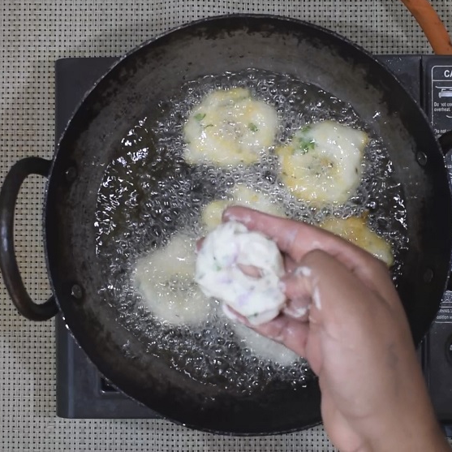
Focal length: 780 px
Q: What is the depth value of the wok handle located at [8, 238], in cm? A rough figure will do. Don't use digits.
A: fifty centimetres
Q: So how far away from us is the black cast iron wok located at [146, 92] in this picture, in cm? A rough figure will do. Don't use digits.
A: fifty-nine centimetres
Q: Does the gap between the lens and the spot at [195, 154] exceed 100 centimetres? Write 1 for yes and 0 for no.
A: 0
